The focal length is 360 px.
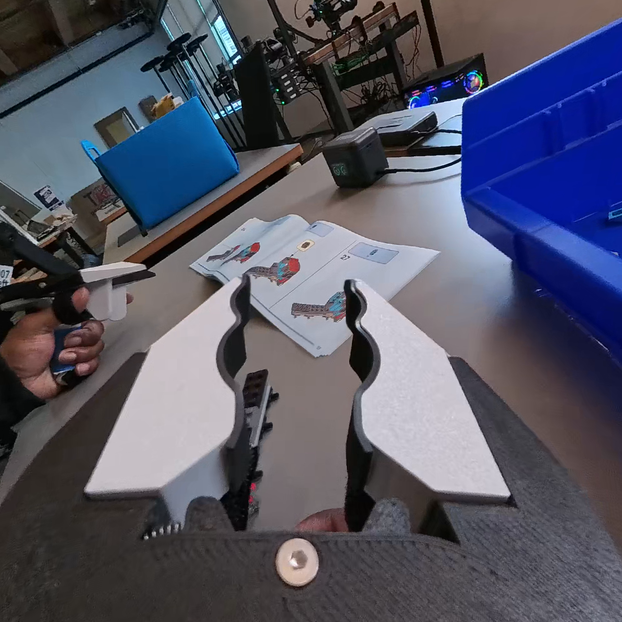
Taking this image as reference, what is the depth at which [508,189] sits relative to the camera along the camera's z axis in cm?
23.4

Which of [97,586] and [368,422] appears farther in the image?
[368,422]

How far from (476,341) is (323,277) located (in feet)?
0.539

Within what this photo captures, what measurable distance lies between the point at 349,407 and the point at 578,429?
109 millimetres

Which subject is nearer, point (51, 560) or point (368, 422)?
point (51, 560)

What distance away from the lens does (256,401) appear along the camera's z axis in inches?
9.28

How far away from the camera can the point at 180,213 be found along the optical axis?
4.042ft

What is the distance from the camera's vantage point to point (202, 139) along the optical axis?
1203mm

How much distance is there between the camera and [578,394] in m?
0.166

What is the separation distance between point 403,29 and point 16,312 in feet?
10.011

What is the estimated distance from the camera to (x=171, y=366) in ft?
0.287

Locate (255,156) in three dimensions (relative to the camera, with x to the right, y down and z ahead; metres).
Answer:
(-0.220, -0.607, 1.425)

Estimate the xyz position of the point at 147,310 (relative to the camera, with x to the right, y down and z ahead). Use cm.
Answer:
(-23.2, 0.0, 50.3)

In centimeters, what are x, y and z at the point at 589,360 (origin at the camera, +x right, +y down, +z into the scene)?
(13.1, 2.3, 17.6)

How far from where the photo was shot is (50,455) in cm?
6.6

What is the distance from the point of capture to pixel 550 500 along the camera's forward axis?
0.064 m

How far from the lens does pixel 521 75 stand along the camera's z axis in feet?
0.673

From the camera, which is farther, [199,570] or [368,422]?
[368,422]

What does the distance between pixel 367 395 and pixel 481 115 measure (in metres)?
0.207

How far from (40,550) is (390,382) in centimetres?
7.1

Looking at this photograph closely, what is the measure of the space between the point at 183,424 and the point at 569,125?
26.4cm
